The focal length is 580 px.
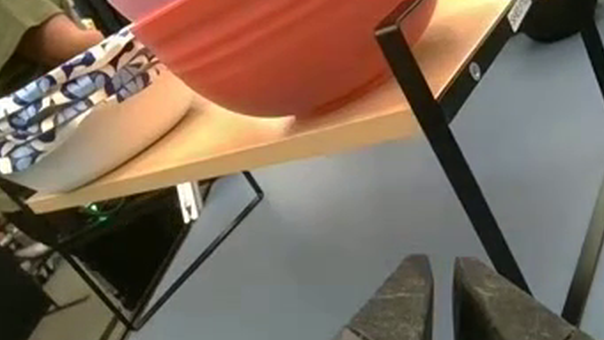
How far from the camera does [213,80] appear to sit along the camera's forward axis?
0.869ft

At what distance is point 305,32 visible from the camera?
23.9 centimetres

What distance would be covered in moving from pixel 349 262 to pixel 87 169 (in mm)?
202

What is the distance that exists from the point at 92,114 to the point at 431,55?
0.244 m

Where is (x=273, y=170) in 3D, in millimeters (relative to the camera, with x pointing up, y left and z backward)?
(-1, 33, -754)

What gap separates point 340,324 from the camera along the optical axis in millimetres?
398

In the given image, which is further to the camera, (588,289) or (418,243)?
(418,243)

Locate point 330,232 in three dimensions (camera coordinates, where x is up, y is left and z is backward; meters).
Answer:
(-0.057, -0.027, -0.523)

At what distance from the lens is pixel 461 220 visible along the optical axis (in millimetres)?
416

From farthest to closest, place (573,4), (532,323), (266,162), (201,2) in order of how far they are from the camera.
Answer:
(573,4), (266,162), (201,2), (532,323)

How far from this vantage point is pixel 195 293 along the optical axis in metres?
0.567

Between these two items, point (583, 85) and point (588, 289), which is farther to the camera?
point (583, 85)

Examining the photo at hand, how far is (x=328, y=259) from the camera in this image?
1.586 ft

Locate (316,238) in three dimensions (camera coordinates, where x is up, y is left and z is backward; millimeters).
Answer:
(-62, -15, -528)

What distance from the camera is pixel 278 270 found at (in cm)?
51.6

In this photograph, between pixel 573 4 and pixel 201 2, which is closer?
pixel 201 2

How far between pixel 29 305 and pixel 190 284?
315.7 centimetres

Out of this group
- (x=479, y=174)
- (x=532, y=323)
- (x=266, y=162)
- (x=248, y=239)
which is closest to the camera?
(x=532, y=323)

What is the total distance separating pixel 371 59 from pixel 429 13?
0.037 metres

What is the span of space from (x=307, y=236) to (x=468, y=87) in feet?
1.083

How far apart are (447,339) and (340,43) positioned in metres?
0.184

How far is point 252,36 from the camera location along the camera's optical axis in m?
0.241

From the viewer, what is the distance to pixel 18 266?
3.464 metres
